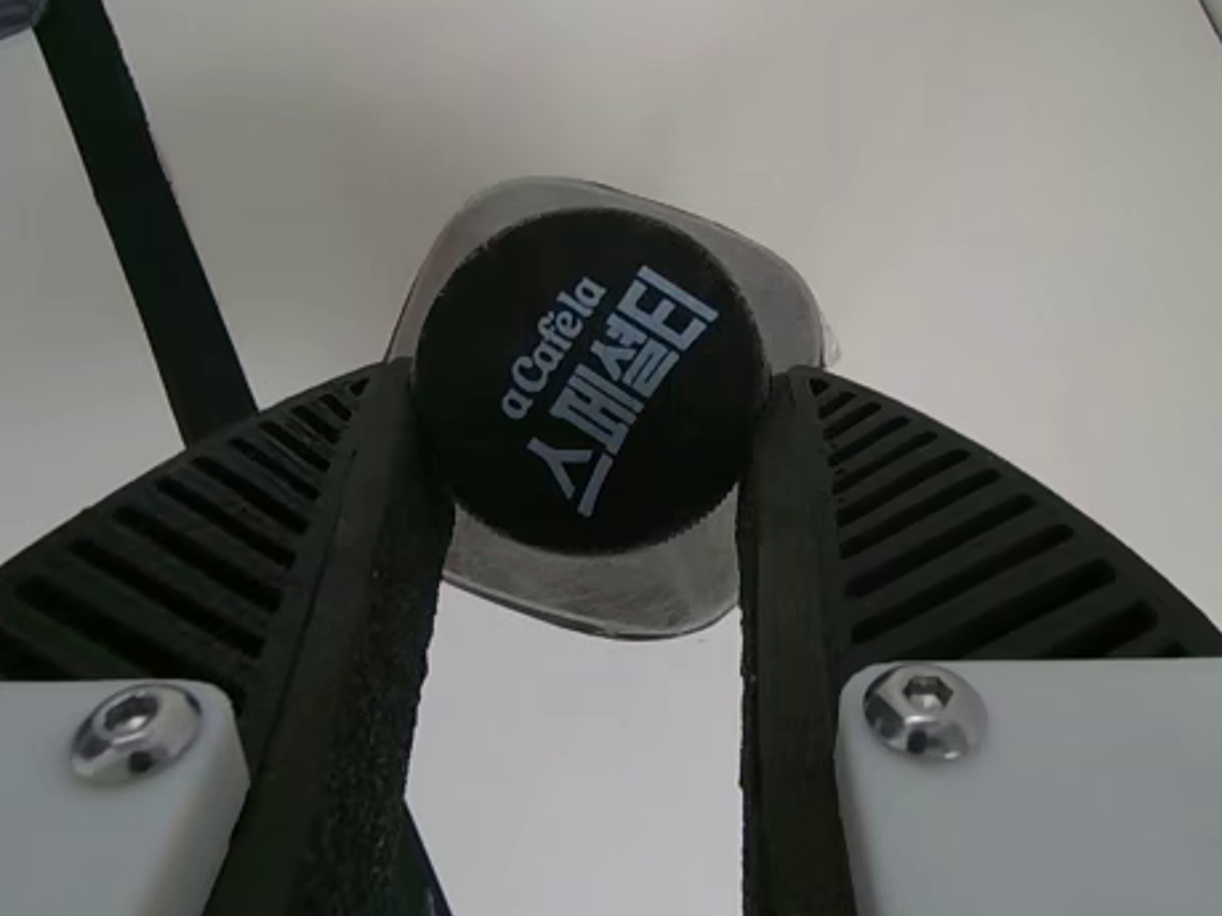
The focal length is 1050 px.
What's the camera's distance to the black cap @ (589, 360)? around 0.109 meters
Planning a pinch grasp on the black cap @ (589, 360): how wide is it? around 0.037 meters
